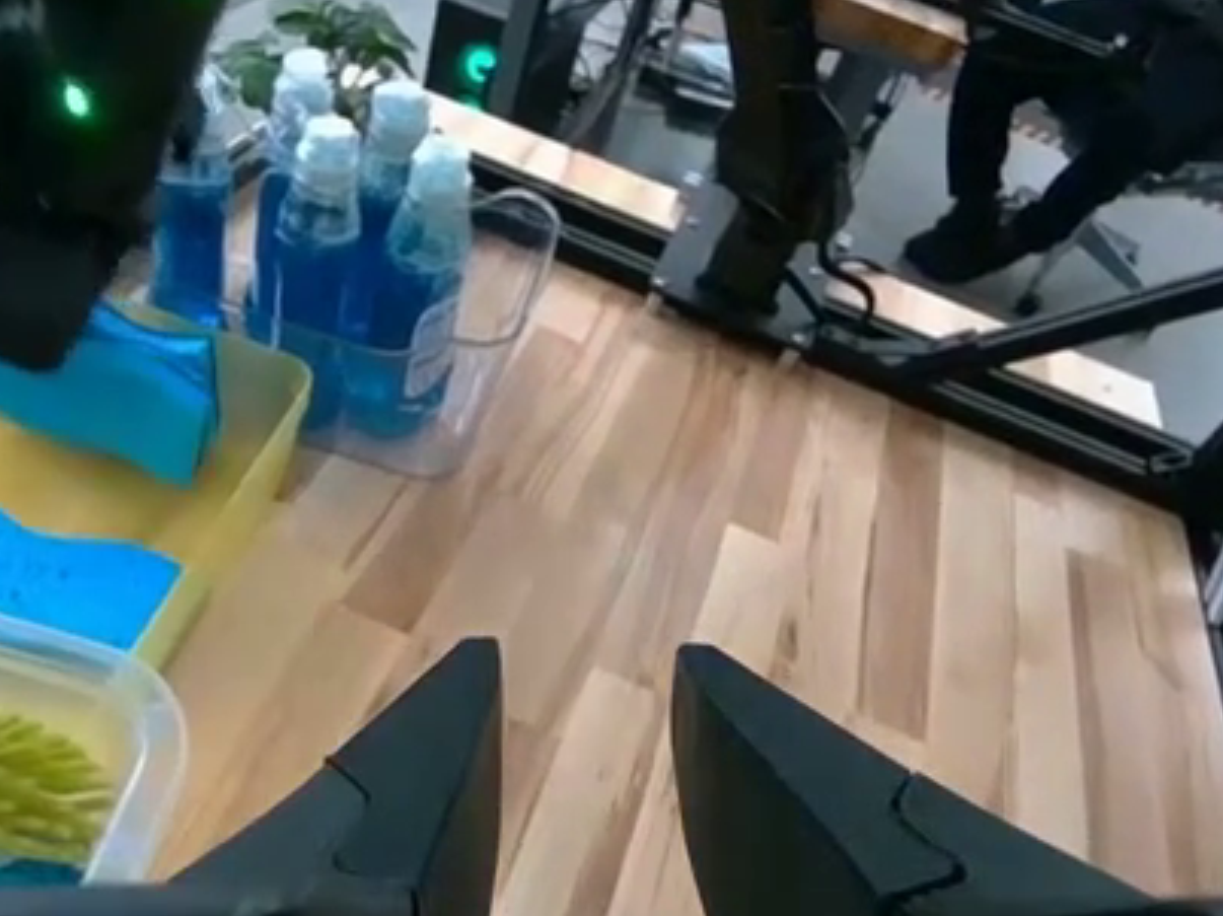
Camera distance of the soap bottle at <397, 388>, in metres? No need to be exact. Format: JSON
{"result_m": 0.55}
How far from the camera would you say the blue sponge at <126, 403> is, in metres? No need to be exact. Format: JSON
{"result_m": 0.49}
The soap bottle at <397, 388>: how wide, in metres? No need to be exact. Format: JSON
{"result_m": 0.05}
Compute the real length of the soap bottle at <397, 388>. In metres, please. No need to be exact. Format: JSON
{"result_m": 0.17}
